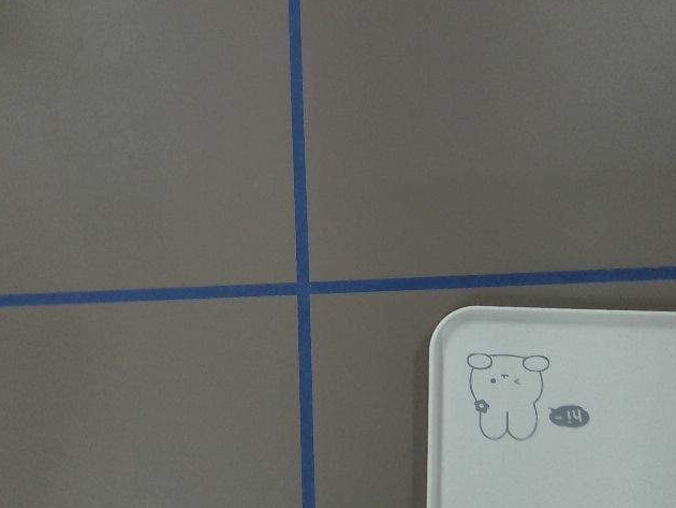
more distant: the surface at (583, 277) or the surface at (55, 47):
The surface at (55, 47)
distance from camera to the surface at (416, 369):
38 cm
depth to the surface at (54, 188):
42 cm
camera range gap the surface at (111, 196) over the surface at (632, 410):
6 cm
the surface at (371, 362) range from camera:
38 cm
point-to-point distance the surface at (111, 196)–the surface at (55, 47):
15 cm
